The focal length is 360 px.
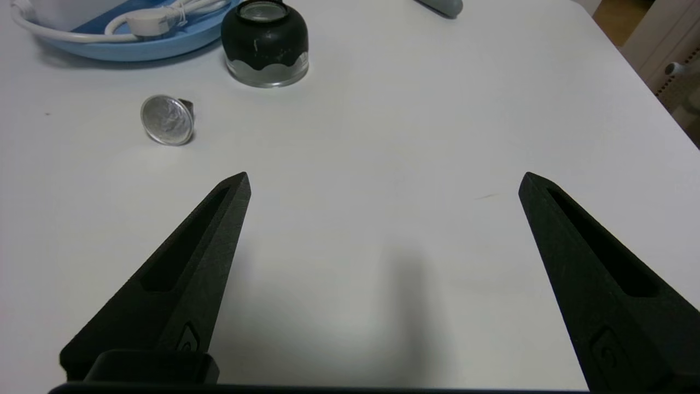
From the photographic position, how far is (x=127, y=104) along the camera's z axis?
0.289 metres

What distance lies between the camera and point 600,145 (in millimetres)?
306

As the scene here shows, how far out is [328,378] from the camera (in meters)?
0.172

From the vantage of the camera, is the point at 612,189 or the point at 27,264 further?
the point at 612,189

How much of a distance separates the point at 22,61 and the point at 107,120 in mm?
125

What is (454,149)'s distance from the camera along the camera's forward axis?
28.7cm

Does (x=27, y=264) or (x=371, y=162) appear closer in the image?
(x=27, y=264)

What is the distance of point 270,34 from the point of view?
284mm

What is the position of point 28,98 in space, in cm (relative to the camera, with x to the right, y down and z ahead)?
(-26.1, -8.1, 28.3)

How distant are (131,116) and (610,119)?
1.391ft

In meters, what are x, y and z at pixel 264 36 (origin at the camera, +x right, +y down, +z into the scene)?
(-0.071, -0.131, 0.284)

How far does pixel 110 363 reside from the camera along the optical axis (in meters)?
0.056

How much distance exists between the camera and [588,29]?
0.461m

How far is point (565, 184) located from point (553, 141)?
0.051 m

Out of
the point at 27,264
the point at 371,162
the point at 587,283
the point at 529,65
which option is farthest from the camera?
the point at 529,65

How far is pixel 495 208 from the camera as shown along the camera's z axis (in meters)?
0.250

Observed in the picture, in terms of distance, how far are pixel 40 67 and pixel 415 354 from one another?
0.387 m

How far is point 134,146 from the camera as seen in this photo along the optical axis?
259 millimetres

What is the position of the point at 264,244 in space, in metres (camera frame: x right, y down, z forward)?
(-0.054, 0.028, 0.217)

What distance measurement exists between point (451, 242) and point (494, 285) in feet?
0.119

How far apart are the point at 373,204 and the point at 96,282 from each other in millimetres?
167

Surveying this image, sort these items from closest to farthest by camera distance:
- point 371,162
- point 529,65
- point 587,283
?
point 587,283 → point 371,162 → point 529,65
